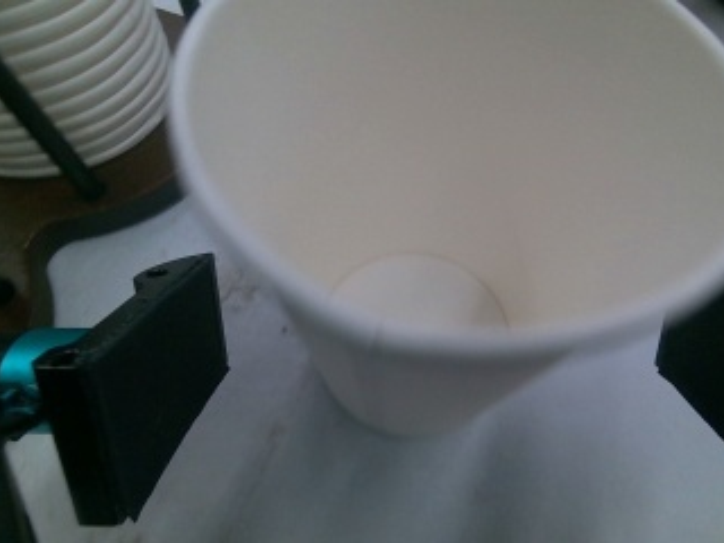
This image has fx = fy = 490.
1. Point x=621, y=39 — depth?
7.5cm
2. Give me the range from the camera to point x=354, y=446.
12.5cm
3. In this photo, does point x=179, y=93 lie less than 3.4cm from the point the shot was taken from?
Nope
4. Distance from point x=621, y=39 to point x=179, y=93?
6.7cm
5. Pick the farther one: point x=14, y=231 or point x=607, y=182.
Point x=14, y=231
